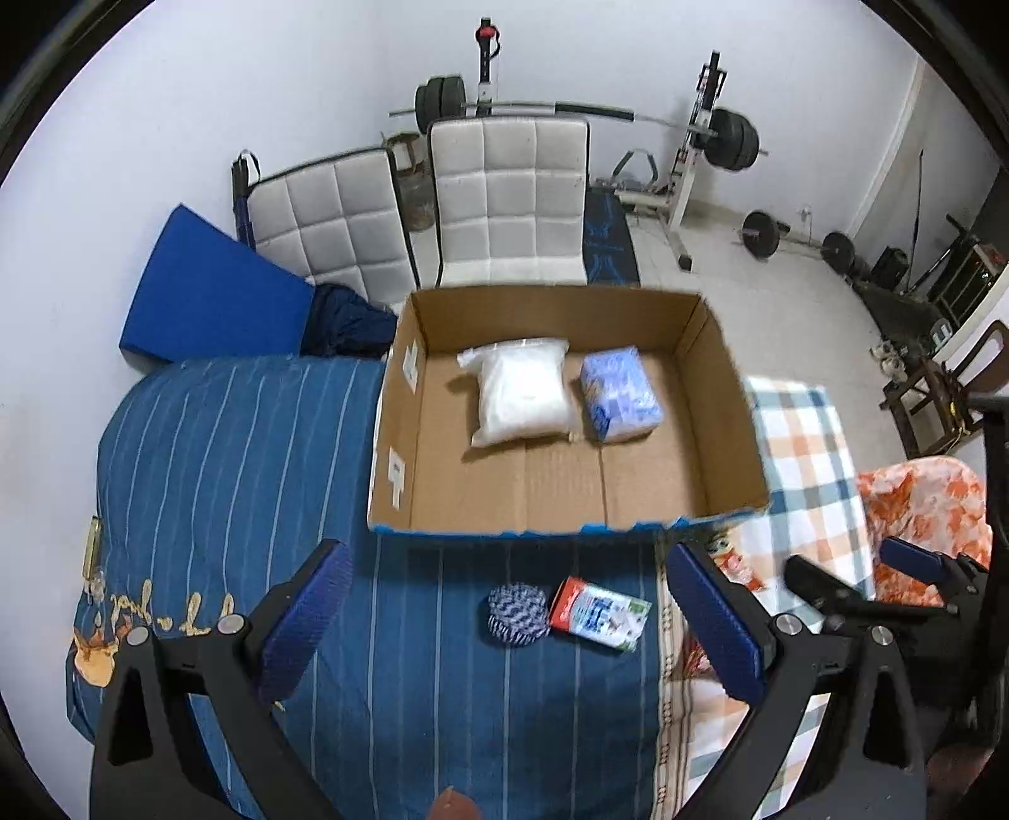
Judging by the image, how wide do you think the blue pack at pixel (x=622, y=395) is?
A) 5 cm
B) 8 cm
B
Which is the more faraway one, the cardboard box at pixel (x=726, y=392) or the blue pack at pixel (x=622, y=395)?
A) the cardboard box
B) the blue pack
B
How far does the camera sit from the white bag at pixel (x=524, y=392)?
A) 42 cm
B) 15 cm
C) 26 cm
A
Of the bed at pixel (x=221, y=455) and the small carton at pixel (x=600, y=614), which sits deeper in the scene?
A) the small carton
B) the bed
B
